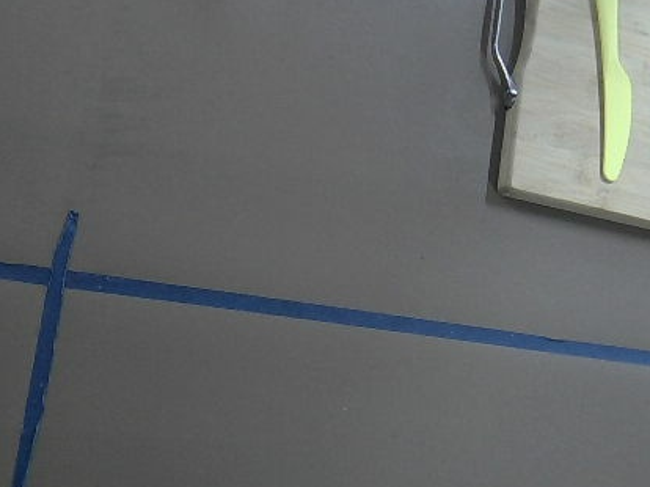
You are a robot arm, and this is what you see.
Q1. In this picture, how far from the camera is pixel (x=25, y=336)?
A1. 0.395 m

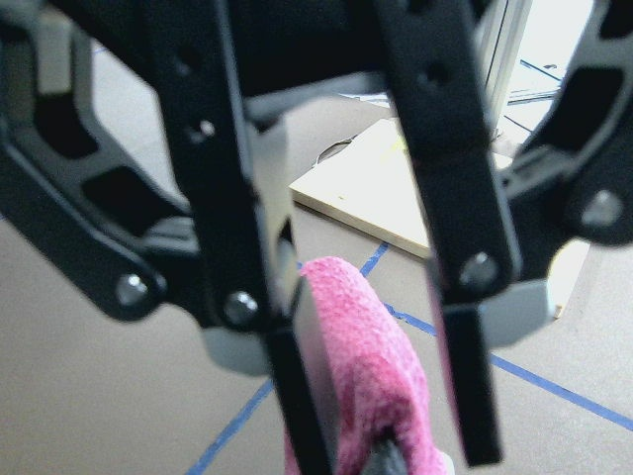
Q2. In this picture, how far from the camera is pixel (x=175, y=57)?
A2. 0.068 m

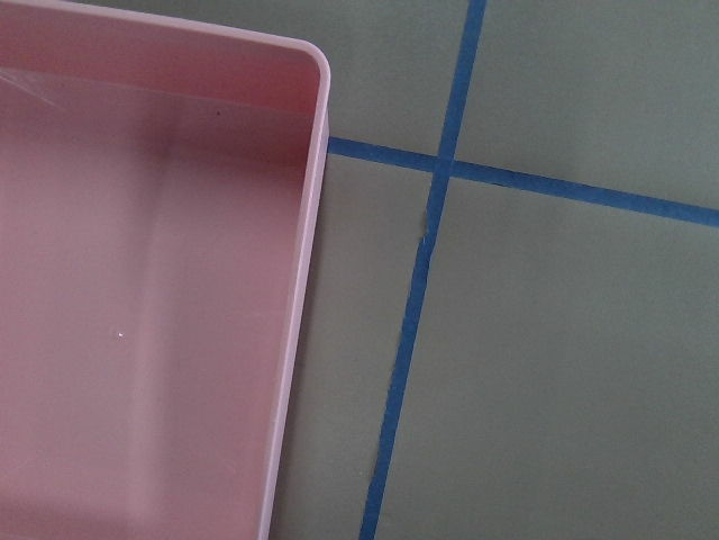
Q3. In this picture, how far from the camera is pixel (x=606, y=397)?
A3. 0.327 m

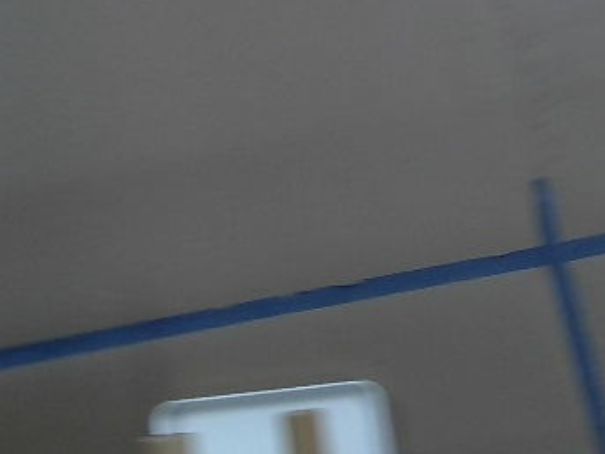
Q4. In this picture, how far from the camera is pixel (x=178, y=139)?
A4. 0.422 m

